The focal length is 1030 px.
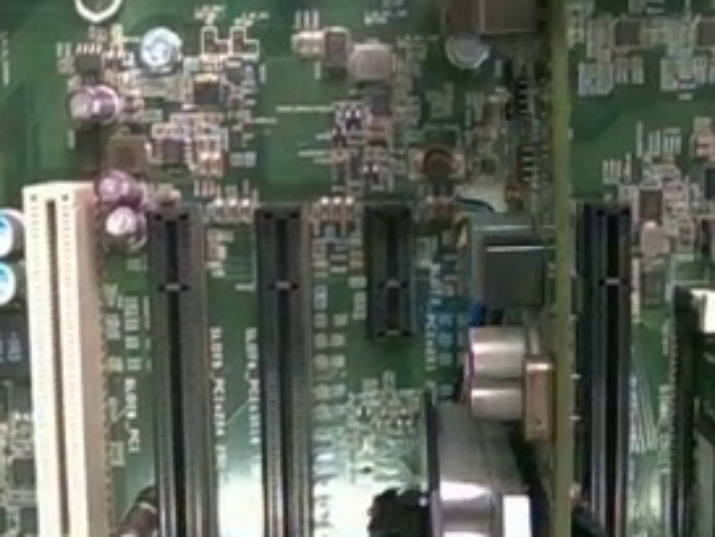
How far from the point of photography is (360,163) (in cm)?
19.8

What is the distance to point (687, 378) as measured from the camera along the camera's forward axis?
0.643ft

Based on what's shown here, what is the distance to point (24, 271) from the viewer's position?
0.655ft

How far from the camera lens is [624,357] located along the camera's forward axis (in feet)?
0.639

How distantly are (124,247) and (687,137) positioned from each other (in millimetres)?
110

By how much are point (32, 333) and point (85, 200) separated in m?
0.026

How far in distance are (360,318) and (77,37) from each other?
0.249 ft

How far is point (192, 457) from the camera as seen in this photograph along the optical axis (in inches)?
8.08

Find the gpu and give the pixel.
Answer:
(540, 331)

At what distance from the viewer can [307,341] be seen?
0.202 meters

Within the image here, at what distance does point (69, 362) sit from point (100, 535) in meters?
0.036

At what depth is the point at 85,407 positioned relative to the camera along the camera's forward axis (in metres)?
0.196

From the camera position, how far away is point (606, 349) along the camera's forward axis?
0.196m

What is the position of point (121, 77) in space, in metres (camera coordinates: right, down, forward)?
(-0.045, -0.037, 0.197)

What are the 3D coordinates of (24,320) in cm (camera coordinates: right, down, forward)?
(-6.3, 1.0, 20.0)

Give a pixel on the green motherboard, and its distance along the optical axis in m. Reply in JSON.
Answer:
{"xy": [289, 90], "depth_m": 0.197}
